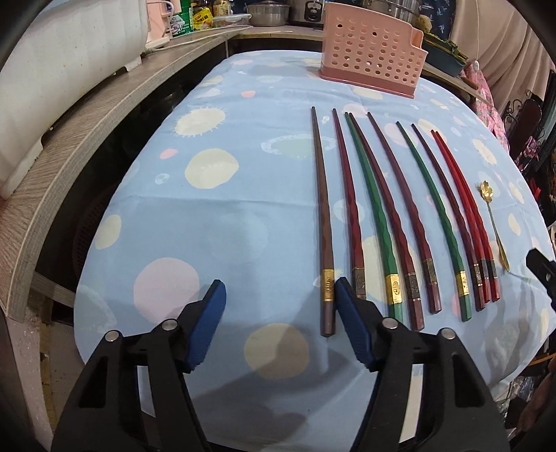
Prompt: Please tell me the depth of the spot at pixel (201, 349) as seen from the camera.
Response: 7.3 centimetres

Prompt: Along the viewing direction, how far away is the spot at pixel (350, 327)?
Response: 8.9 centimetres

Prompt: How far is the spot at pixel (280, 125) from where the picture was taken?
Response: 20.9 centimetres

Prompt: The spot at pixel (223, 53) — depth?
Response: 49.4 centimetres

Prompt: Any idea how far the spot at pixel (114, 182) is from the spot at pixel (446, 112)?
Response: 77.5 centimetres

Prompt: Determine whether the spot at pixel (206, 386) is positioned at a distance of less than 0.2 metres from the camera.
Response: yes

